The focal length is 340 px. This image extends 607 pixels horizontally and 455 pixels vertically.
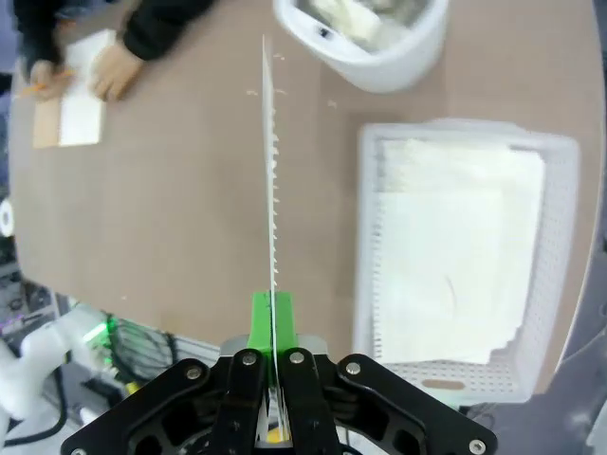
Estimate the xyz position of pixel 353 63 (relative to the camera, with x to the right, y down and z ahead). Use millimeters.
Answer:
(38, -134, 244)

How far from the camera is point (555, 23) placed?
0.270 m

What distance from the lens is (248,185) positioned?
43.8cm

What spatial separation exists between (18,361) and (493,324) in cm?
91.5

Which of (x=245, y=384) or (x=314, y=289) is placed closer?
(x=245, y=384)

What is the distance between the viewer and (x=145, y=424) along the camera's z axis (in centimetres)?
7.6

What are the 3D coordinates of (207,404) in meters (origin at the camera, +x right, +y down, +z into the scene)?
(-0.029, 0.051, 0.093)

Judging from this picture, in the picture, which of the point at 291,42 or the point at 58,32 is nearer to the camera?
the point at 291,42

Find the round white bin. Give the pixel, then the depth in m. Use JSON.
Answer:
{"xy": [379, 68], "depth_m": 0.253}

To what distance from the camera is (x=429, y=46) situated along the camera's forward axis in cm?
25.9

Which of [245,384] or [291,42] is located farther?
[291,42]

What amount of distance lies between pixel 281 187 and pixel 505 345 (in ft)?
1.140

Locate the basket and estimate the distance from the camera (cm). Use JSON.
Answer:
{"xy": [455, 131], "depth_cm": 29.1}

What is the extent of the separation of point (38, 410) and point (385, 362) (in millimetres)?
758

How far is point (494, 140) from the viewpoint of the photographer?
0.993 feet

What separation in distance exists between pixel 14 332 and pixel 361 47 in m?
2.944

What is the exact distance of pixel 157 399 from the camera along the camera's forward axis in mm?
83

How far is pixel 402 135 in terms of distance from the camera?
316mm

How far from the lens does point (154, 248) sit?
515mm
